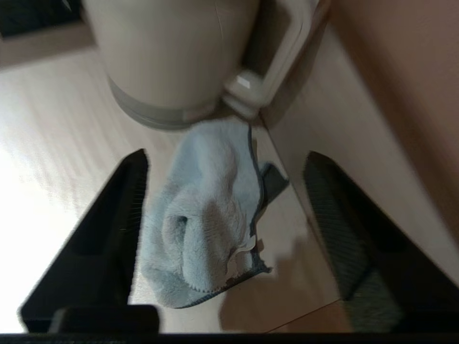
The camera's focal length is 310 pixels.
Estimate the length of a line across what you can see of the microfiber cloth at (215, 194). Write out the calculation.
Physical size ≈ 18.6 cm
Edges: (194, 304), (231, 119)
Size in pixels = √((231 − 194)² + (304 − 119)²) = 189 px
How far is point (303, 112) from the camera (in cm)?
27.1
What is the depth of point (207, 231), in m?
0.259
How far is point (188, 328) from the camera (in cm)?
29.7
